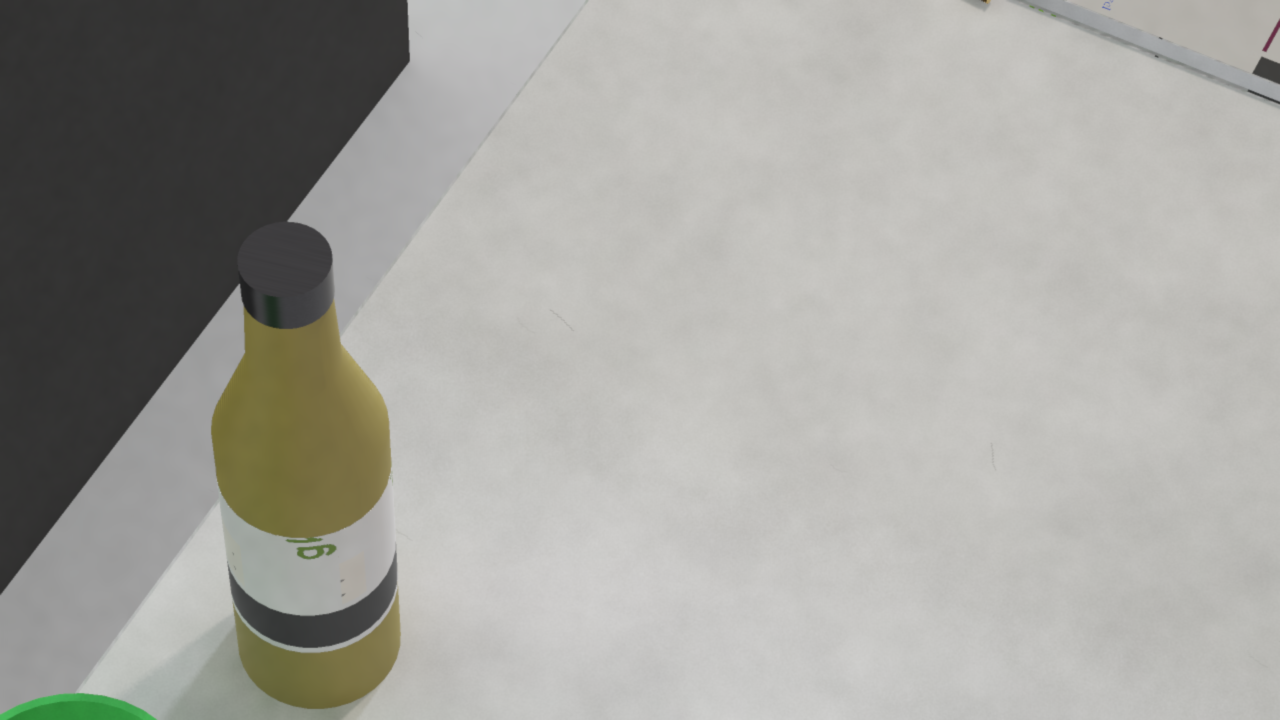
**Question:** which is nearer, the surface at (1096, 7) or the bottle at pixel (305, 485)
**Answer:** bottle at pixel (305, 485)

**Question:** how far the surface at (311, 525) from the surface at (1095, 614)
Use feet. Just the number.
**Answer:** 1.0

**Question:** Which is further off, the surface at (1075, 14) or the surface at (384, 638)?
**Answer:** surface at (1075, 14)

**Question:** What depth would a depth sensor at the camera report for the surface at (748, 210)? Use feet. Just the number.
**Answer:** 4.7

